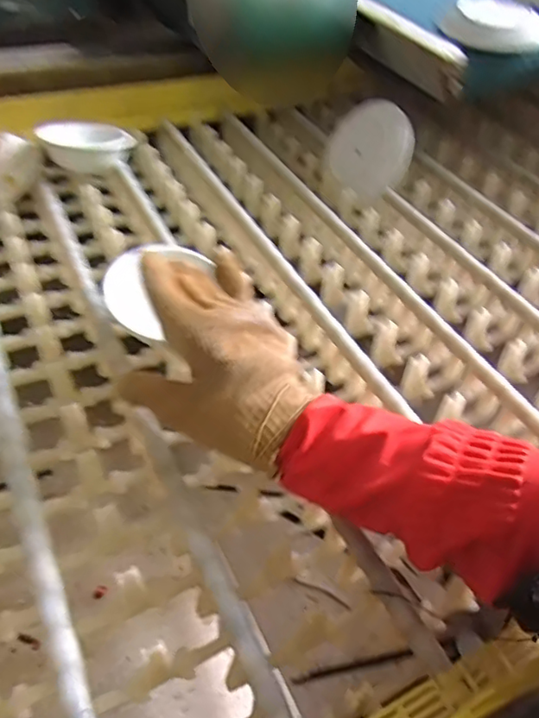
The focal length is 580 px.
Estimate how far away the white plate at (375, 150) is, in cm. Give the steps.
Opposite edges: (336, 181), (405, 113)
Actual size ≈ 13.5 cm
Size in pixels = √((405 − 336)² + (181 − 113)²) = 97 px
Distance = focal length × actual size / size in pixels = 580 × 13.5 / 97 = 80.7 cm
